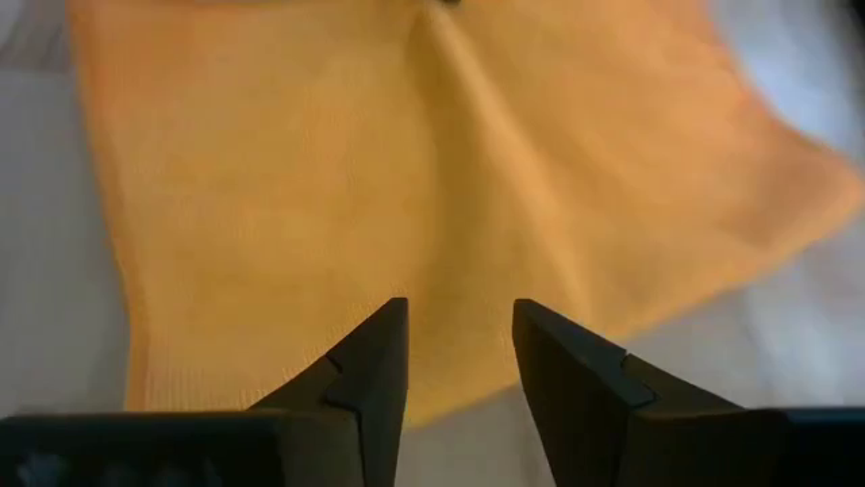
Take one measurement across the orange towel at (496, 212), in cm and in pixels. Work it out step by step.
Real size ≈ 33.1 cm
Edge pixels: (106, 212), (852, 212)
Size in pixels = 852 - 106 = 746 px
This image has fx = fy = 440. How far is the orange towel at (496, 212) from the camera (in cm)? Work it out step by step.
Distance = focal length · real size / size in pixels = 440 · 33.1 / 746 = 19.5 cm
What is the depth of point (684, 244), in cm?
19.4
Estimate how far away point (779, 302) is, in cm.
19.1
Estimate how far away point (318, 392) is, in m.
0.06
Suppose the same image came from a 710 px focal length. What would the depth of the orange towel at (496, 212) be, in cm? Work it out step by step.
Distance = focal length · real size / size in pixels = 710 · 33.1 / 746 = 31.5 cm
